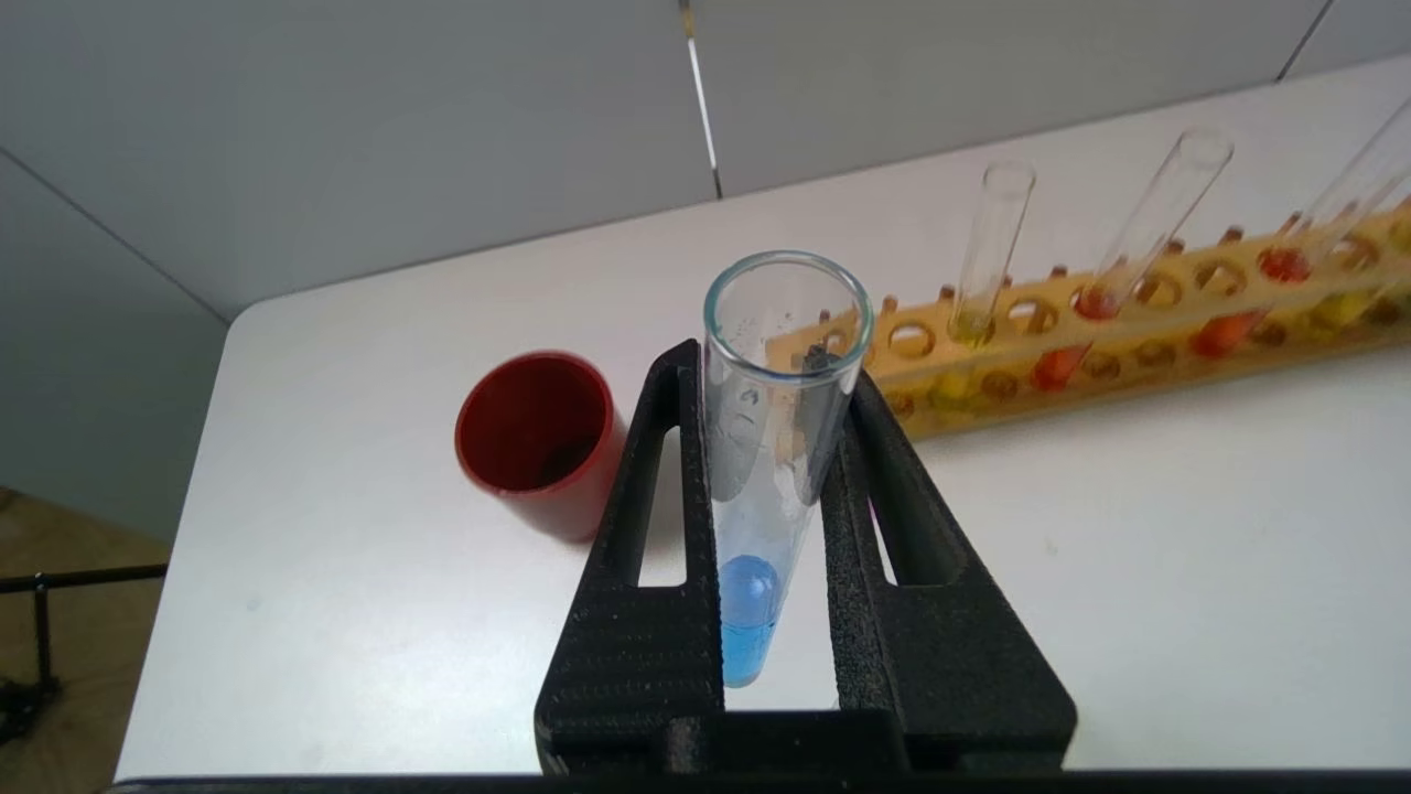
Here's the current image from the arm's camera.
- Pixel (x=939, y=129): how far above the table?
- ~1.0 in
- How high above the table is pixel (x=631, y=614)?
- ~12.3 in
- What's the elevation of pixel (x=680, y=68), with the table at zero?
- ~4.7 in
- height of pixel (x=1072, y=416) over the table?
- ~0.0 in
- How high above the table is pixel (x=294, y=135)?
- ~5.3 in
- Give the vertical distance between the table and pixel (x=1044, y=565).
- ~0.0 in
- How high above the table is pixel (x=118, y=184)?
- ~5.1 in
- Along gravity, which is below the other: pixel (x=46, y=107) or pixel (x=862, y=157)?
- Pixel (x=862, y=157)
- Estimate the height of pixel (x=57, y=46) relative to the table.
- ~8.5 in
